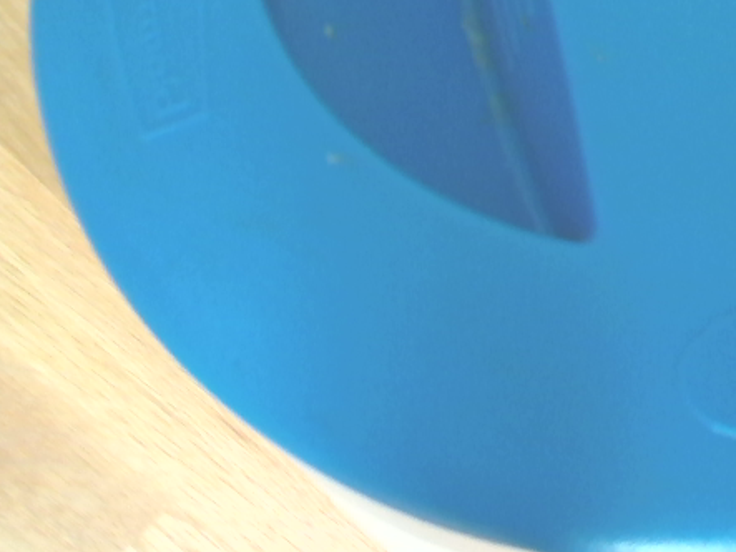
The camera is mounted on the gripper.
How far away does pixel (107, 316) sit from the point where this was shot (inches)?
14.7 in
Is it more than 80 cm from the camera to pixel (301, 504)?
No
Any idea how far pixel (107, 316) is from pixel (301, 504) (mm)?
109 mm
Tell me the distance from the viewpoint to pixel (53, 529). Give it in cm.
38.9 cm
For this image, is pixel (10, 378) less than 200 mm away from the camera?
No
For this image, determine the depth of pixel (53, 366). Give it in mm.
374 mm
